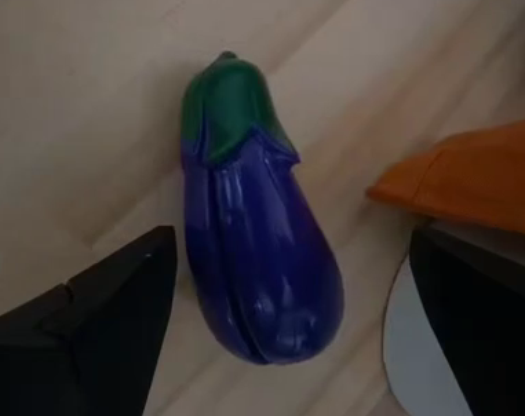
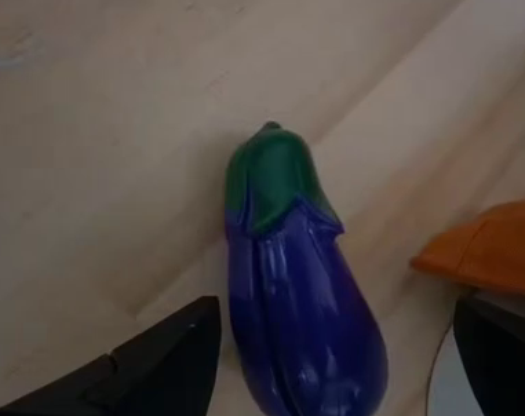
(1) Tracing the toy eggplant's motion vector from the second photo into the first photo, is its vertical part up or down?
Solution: up
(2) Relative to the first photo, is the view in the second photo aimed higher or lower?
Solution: higher
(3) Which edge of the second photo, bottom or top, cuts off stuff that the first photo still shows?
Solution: bottom
